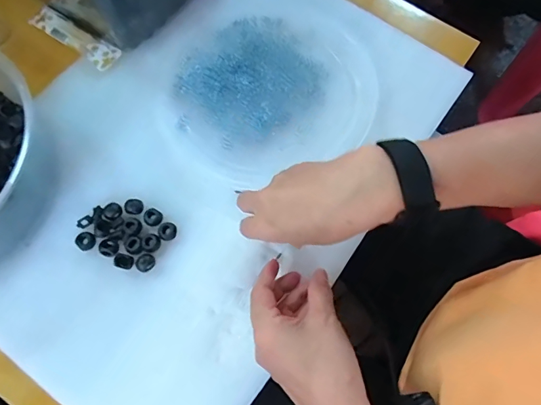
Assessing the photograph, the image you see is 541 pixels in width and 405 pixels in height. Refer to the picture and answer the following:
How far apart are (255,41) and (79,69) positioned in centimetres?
20.0

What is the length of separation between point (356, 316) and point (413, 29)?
397mm

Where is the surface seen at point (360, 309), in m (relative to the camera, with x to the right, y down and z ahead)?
(0.120, 0.142, 0.542)

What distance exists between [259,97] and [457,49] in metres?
0.28

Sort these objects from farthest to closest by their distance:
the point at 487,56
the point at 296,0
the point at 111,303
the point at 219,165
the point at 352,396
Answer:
the point at 487,56 → the point at 296,0 → the point at 219,165 → the point at 111,303 → the point at 352,396

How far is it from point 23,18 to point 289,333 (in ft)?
1.65

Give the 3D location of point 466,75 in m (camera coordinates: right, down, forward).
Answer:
(0.237, -0.155, 0.489)

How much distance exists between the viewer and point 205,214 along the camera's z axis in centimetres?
43.4

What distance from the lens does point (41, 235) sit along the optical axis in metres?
0.42

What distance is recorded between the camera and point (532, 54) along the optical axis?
76.8 centimetres

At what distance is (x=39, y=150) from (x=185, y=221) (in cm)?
16.3

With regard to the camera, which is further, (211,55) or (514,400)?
(211,55)

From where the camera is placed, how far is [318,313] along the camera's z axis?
344 mm

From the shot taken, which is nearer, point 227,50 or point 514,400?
point 514,400

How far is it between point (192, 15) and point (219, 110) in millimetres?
144

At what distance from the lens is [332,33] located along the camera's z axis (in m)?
0.50

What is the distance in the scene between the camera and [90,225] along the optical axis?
0.42 meters

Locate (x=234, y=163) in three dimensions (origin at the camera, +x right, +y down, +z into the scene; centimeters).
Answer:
(-3.8, -4.2, 44.9)

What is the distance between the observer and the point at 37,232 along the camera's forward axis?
0.42 meters

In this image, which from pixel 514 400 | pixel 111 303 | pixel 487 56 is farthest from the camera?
pixel 487 56

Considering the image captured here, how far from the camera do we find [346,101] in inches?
18.49

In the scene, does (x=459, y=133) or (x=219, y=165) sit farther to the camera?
(x=219, y=165)

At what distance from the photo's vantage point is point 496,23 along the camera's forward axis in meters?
0.96
